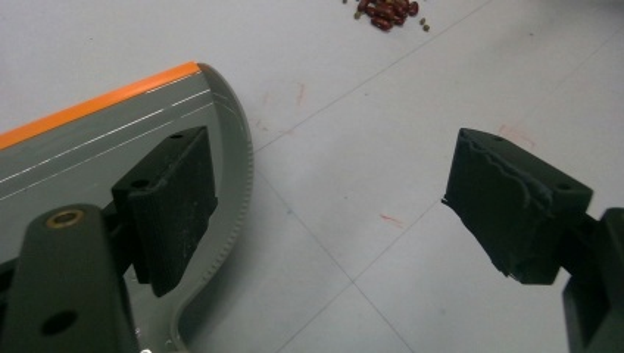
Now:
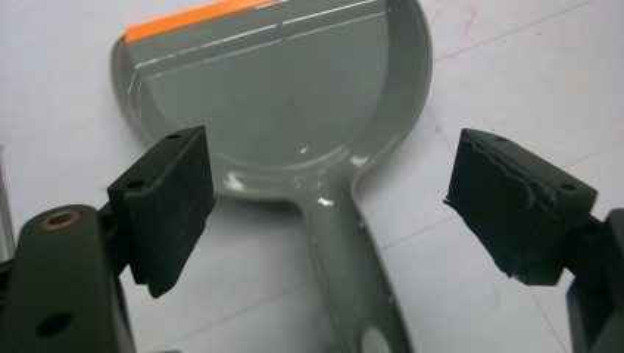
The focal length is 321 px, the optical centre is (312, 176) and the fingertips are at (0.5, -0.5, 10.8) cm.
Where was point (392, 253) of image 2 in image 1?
out of view
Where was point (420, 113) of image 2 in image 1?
[248, 204]
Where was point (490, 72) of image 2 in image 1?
[330, 139]
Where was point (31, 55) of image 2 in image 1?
out of view
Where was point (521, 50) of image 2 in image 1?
[354, 112]
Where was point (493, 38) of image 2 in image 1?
[325, 107]
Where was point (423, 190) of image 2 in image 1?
[286, 287]
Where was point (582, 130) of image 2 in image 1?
[426, 175]
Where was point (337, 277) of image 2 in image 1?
out of view
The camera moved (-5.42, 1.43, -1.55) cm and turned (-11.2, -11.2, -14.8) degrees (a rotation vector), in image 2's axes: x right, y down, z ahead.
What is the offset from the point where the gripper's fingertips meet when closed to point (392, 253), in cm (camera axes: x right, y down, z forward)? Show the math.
In image 1: out of view, so can't triangulate
Estimated depth ~ 17.3 cm
Right of the camera = (x - centre x) * depth / focal length = (392 - 312) * 17.3 / 321 = 4.3 cm
Down from the camera = (y - centre y) * depth / focal length = (253 - 176) * 17.3 / 321 = 4.1 cm
From the fingertips = (right, down, depth) - fingertips = (4.3, 4.1, 17.3) - (0.5, -0.5, 10.8) = (3.8, 4.6, 6.5) cm
Between the fingers? no
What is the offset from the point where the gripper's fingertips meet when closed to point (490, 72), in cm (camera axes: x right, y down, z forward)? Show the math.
In image 1: (330, 139)
Lens distortion: small
With the camera's turn undone = (330, 139) rotated by (11.2, 11.2, 14.8) degrees = (414, 86)
Parallax in x = 414 - 490 = -76 px
Pixels from centre = 414 - 312 = 102 px
Depth = (focal length * move right - pixels from centre * move ahead) / parallax = (321 * (-5.42) - 102 * (-1.55)) / (-76) = (-1739.82 - (-158.1)) / (-76) = -1581.72 / (-76) = 20.8 cm
Right of the camera ~ 11.7 cm
Down from the camera ~ -6.8 cm
From the fingertips = (right, down, depth) - fingertips = (11.7, -6.8, 20.8) - (0.5, -0.5, 10.8) = (11.2, -6.3, 10.0) cm
Between the fingers? no
